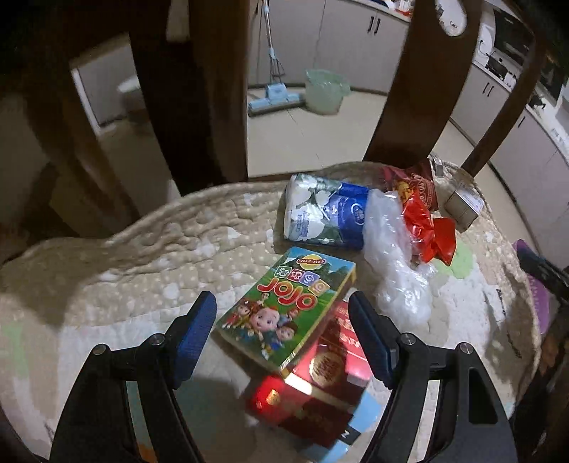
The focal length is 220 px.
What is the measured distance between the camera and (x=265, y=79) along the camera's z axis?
1.104m

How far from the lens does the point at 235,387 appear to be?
0.118m

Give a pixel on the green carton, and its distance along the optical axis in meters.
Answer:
(285, 313), 0.119 meters

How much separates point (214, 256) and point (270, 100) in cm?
106.9

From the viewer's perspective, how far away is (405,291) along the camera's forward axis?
5.25 inches

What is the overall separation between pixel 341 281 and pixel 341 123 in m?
1.154

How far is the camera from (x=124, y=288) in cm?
14.3

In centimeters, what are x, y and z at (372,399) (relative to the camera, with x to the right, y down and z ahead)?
(6.2, 11.1, 11.0)

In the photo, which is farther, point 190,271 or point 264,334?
point 190,271

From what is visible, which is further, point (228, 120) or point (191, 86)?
point (228, 120)

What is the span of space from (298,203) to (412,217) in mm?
110

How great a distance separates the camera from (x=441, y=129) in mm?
168

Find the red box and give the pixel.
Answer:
[320,392]

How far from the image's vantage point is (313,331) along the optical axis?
0.111 m

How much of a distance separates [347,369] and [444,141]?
181.5 cm

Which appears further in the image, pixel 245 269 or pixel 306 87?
pixel 306 87

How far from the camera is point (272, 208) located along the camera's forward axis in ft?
0.595

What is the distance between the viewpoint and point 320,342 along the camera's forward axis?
4.63 inches

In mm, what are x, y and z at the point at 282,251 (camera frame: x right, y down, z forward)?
(-1, 12, 176)
